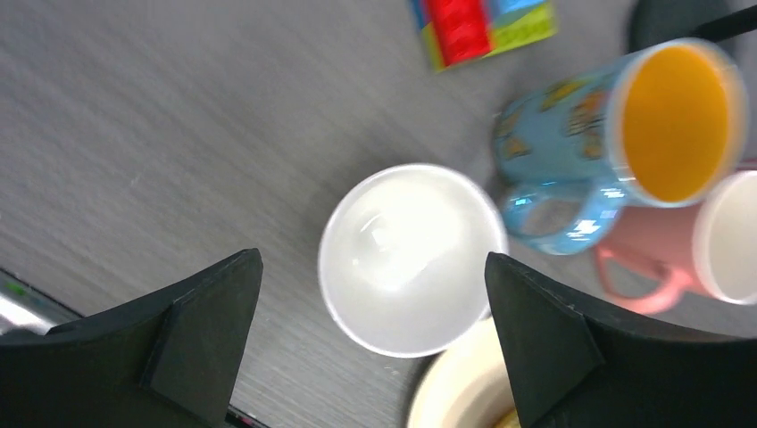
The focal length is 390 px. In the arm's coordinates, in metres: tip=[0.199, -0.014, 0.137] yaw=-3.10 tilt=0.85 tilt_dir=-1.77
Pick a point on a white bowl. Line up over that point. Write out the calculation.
White bowl: at (413, 232)
Going straight down, the gripper lands at: (333, 236)
Gap right in the picture ≈ 0.063 m
Gap up in the picture ≈ -0.002 m
Picture right, in the arm's axes = (cos(yaw), sin(yaw)) = (cos(-3.10), sin(-3.10)) = (-0.999, -0.042)
Picture up, in the arm's axes = (-sin(yaw), cos(yaw)) = (0.042, -0.999)
Move = gap right × picture right + gap up × picture up = 0.063 × (-0.999, -0.042) + (-0.002) × (0.042, -0.999) = (-0.063, -0.001) m
New position = tip + move = (0.199, -0.014) + (-0.063, -0.001) = (0.136, -0.015) m
Distance to move = √((-0.063)² + (-0.001)²) = 0.063 m
Already lined up (within 0.02 m)? 0.063 ≥ 0.02, so no
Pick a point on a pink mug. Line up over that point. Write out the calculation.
Pink mug: at (686, 245)
Going straight down, the gripper lands at: (333, 236)
Gap right in the picture ≈ 0.203 m
Gap up in the picture ≈ -0.004 m
Picture right, in the arm's axes = (cos(yaw), sin(yaw)) = (cos(-3.10), sin(-3.10)) = (-0.999, -0.042)
Picture up, in the arm's axes = (-sin(yaw), cos(yaw)) = (0.042, -0.999)
Move = gap right × picture right + gap up × picture up = 0.203 × (-0.999, -0.042) + (-0.004) × (0.042, -0.999) = (-0.203, -0.005) m
New position = tip + move = (0.199, -0.014) + (-0.203, -0.005) = (-0.004, -0.019) m
Distance to move = √((-0.203)² + (-0.005)²) = 0.203 m
Already lined up (within 0.02 m)? 0.203 ≥ 0.02, so no
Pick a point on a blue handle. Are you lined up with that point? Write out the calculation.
Blue handle: at (569, 241)
Going straight down, the gripper lands at: (333, 236)
Gap right in the picture ≈ 0.120 m
Gap up in the picture ≈ 0.000 m
Picture right, in the arm's axes = (cos(yaw), sin(yaw)) = (cos(-3.10), sin(-3.10)) = (-0.999, -0.042)
Picture up, in the arm's axes = (-sin(yaw), cos(yaw)) = (0.042, -0.999)
Move = gap right × picture right + gap up × picture up = 0.120 × (-0.999, -0.042) + 0.000 × (0.042, -0.999) = (-0.120, -0.005) m
New position = tip + move = (0.199, -0.014) + (-0.120, -0.005) = (0.079, -0.019) m
Distance to move = √((-0.120)² + (-0.005)²) = 0.120 m
Lined up (within 0.02 m)? 0.120 ≥ 0.02, so no
